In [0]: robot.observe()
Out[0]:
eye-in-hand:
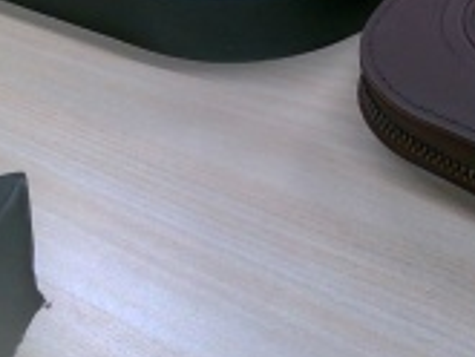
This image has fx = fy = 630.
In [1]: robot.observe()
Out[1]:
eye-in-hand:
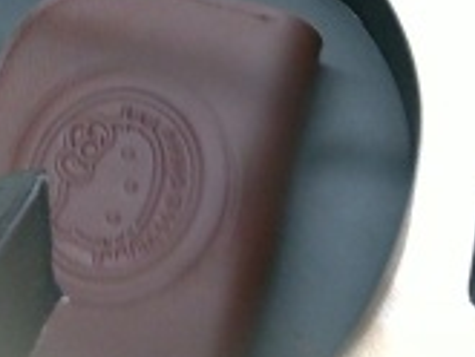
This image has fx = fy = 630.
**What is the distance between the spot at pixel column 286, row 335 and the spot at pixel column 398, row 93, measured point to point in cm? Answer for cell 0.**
7.5cm

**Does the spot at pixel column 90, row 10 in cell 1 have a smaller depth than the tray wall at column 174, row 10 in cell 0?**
Yep

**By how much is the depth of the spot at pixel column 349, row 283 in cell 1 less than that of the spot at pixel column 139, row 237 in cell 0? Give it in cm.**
2.6cm

